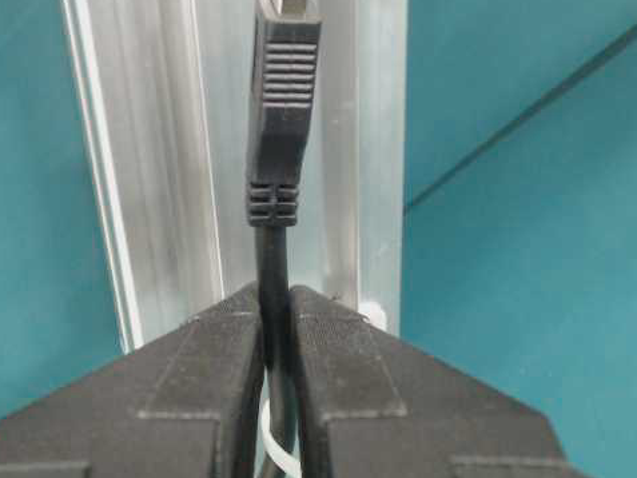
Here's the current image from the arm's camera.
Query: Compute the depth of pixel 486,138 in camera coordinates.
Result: 221mm
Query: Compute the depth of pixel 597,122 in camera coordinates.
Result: 232mm
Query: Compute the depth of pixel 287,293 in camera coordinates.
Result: 138mm
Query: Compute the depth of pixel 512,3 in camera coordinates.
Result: 206mm
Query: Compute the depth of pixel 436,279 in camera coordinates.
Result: 238mm
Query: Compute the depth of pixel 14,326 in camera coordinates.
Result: 197mm
